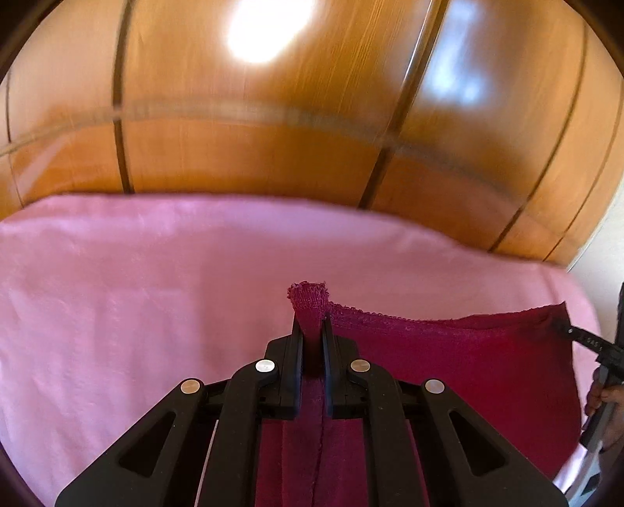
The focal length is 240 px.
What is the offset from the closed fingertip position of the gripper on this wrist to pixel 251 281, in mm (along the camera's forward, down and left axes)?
(100, -11, 61)

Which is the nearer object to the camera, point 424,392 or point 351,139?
point 424,392

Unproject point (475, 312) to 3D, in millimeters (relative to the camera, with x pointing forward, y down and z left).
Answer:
(280, 79, -233)

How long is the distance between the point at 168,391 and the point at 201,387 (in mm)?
125

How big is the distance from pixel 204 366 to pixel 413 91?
15.17 inches

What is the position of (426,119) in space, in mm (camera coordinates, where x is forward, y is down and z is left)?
(268, -195, -158)

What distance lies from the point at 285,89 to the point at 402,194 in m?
0.238

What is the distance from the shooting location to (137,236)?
228 millimetres

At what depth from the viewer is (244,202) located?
0.303 meters

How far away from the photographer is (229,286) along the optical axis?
0.220 metres

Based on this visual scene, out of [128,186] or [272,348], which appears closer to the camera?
[272,348]

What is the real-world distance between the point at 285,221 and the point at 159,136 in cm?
22.0

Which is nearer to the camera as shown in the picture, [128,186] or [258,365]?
[258,365]

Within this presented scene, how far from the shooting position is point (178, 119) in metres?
0.238

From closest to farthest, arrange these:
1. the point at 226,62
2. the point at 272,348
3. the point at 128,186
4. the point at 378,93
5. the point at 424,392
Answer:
the point at 424,392
the point at 272,348
the point at 226,62
the point at 378,93
the point at 128,186

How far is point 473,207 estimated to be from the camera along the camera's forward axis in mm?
378

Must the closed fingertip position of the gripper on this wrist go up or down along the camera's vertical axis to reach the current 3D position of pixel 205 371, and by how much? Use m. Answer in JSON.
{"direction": "down", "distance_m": 0.056}

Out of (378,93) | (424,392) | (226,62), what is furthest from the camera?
(378,93)

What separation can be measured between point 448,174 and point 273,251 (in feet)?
0.994

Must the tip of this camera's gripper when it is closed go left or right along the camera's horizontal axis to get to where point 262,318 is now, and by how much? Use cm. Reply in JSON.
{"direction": "left", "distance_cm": 4.6}

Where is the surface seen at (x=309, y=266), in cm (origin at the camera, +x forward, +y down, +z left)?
(26.6, 1.0, 0.4)

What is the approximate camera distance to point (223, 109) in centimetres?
24.3

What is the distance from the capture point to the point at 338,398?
66 millimetres

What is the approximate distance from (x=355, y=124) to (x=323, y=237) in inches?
6.22

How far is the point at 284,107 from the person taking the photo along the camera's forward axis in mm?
254

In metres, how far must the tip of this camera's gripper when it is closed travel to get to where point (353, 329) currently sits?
0.045

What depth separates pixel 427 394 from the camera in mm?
60
